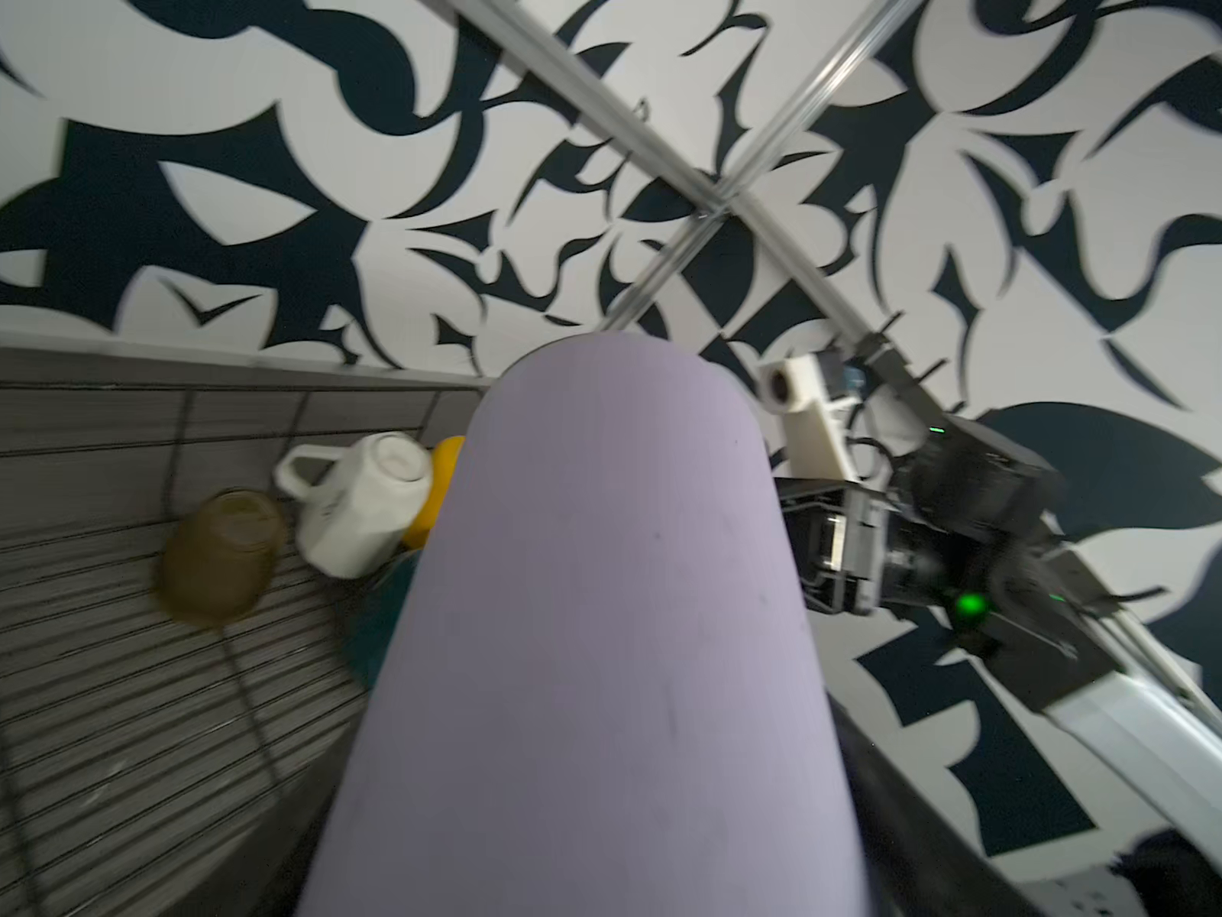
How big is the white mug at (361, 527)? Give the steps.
Actual span ≈ 10.9 cm
Endpoints: (349, 447), (368, 573)
Apparent span = √((368 - 349)² + (573 - 447)²) = 127 px
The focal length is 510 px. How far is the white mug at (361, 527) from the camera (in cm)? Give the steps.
Depth = focal length × actual span / apparent span = 510 × 10.9 / 127 = 43.8 cm
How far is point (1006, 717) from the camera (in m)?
0.650
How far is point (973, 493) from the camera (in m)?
0.301
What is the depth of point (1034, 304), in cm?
62.6
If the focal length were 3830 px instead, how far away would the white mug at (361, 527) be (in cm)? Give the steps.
Depth = focal length × actual span / apparent span = 3830 × 10.9 / 127 = 328.7 cm
